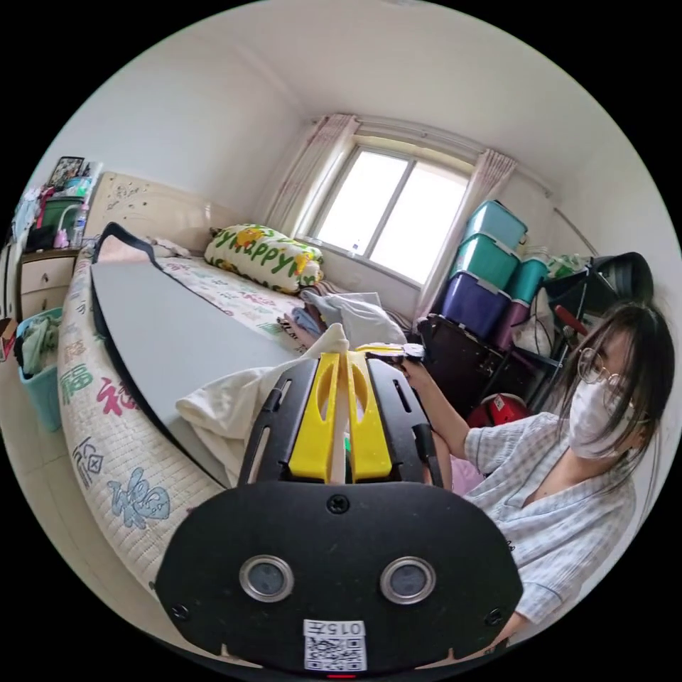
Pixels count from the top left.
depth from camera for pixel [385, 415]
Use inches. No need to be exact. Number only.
3

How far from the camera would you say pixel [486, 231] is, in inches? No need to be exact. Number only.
38

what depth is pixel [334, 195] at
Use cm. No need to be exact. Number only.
186

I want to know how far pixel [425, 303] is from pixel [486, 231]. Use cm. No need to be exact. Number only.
71

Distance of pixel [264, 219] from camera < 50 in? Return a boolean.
false

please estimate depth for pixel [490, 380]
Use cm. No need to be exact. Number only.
100

